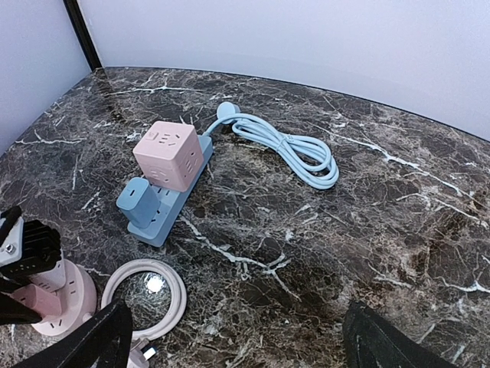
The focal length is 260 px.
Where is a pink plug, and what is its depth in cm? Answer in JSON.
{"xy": [169, 156], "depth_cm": 27.6}
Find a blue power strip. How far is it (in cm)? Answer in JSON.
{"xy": [151, 208], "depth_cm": 29.4}
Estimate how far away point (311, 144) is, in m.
0.349
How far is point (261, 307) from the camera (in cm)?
25.1
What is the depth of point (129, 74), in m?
0.622
